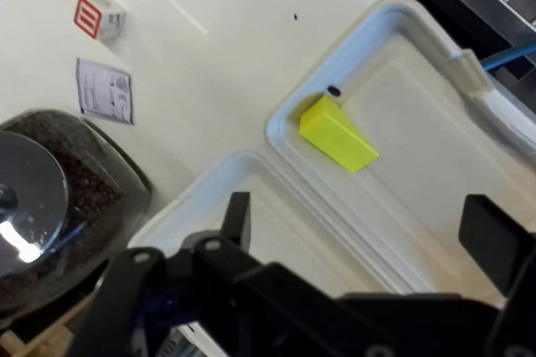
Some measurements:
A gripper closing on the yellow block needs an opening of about 32 mm.
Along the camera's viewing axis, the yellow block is 294 mm out.
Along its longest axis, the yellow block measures 64 mm.
